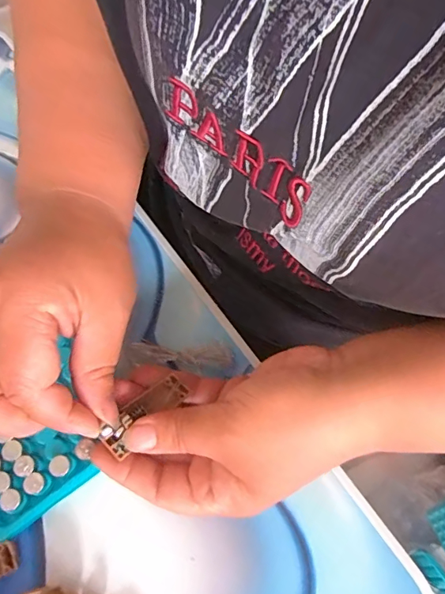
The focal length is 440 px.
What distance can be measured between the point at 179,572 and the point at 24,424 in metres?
0.113

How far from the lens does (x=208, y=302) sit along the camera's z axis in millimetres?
290

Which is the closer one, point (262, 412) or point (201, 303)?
point (262, 412)

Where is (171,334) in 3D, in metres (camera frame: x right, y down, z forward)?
(-0.033, 0.026, 0.290)

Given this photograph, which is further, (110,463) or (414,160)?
(110,463)

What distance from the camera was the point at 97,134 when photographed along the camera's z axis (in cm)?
24.4

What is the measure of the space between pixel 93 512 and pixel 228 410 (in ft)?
0.368

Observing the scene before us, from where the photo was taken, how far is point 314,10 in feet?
0.525

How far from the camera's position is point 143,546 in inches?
9.03

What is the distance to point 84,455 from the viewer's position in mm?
242

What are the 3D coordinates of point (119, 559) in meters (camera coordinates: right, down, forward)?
(-0.056, 0.142, 0.228)

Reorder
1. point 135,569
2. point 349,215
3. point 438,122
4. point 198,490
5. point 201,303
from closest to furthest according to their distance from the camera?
point 438,122, point 349,215, point 198,490, point 135,569, point 201,303

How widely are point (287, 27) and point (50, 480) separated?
242mm

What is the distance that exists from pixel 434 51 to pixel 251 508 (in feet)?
0.620

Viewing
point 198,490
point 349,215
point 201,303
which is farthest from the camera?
point 201,303

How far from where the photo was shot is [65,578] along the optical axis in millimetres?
228

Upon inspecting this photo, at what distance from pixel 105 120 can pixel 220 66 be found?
85 millimetres

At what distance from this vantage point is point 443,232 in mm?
158

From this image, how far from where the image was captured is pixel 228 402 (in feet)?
0.643

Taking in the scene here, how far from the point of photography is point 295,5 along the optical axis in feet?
0.537

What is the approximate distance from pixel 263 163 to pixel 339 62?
0.163 feet

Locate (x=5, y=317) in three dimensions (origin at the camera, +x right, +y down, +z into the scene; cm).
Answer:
(-8.5, 0.9, 18.0)

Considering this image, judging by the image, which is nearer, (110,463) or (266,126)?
(266,126)
